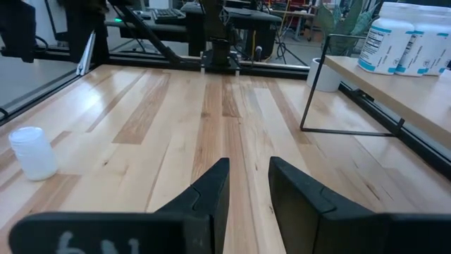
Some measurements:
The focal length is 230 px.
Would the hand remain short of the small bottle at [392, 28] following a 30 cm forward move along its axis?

No.

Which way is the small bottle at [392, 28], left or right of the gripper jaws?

Right.

